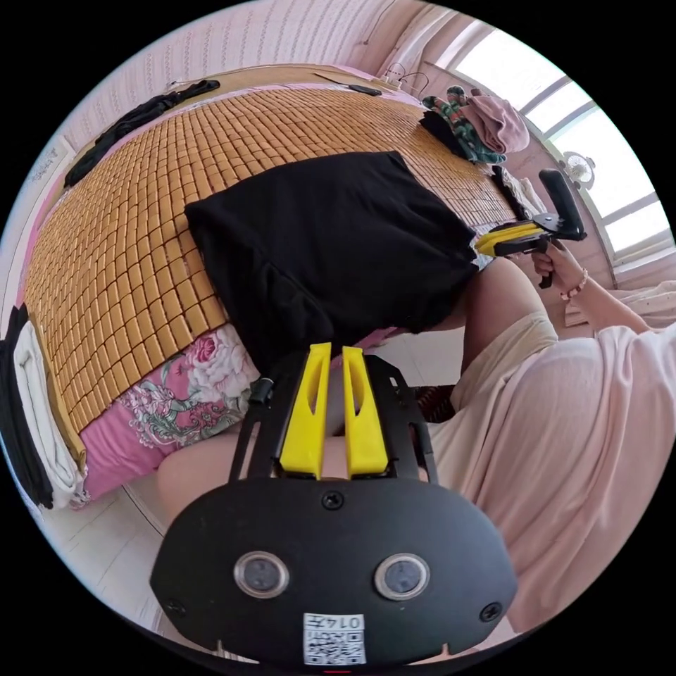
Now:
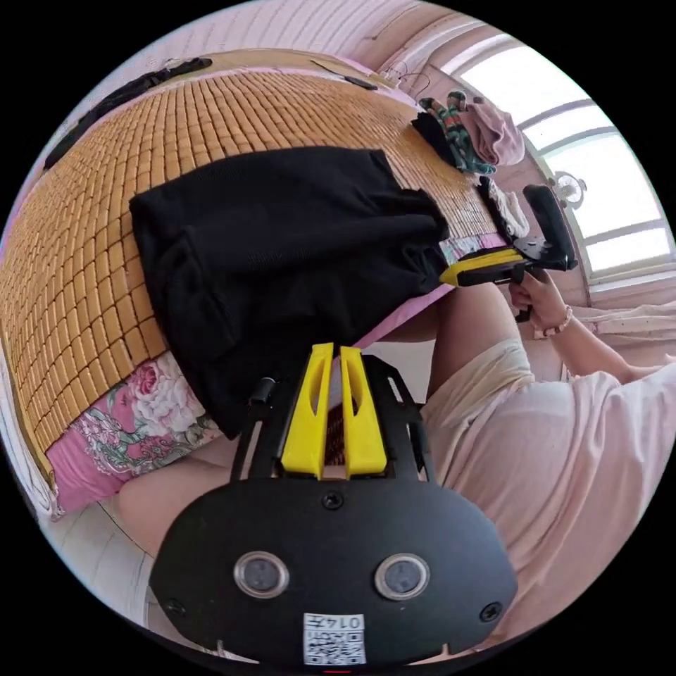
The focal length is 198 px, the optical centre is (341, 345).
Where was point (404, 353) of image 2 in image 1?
[438, 347]
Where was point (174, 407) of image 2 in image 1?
[230, 373]
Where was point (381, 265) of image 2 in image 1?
[408, 249]
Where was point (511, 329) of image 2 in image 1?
[535, 303]
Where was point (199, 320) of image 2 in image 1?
[258, 293]
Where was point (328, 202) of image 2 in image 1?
[357, 199]
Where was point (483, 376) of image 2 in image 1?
[513, 346]
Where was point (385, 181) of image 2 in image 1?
[403, 178]
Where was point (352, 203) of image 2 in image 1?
[377, 199]
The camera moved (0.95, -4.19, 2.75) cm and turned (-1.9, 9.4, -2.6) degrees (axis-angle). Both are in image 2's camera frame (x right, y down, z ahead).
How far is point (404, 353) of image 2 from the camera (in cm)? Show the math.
Same point in image 1: (438, 347)
Lens distortion: small
Without the rotation = (438, 347) rotated by (1.9, -9.4, 2.6) degrees = (400, 344)
Shift in y = 344 - 353 = -9 px, too small to triangulate
Depth by eye ≈ 91.1 cm
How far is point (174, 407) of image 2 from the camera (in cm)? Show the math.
Same point in image 1: (230, 373)
Lens distortion: too large to triangulate
Depth by eye ≈ 14.4 cm
